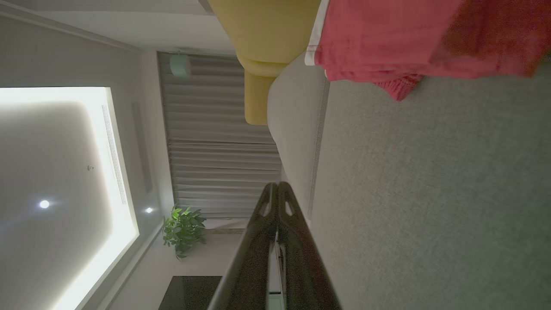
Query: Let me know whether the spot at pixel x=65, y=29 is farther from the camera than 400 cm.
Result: No
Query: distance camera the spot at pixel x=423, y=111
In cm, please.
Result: 15.1 cm
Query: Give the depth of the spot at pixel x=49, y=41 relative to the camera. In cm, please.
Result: 179.9 cm
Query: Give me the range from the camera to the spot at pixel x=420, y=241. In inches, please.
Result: 5.9 in
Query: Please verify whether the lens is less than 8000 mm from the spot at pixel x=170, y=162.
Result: Yes
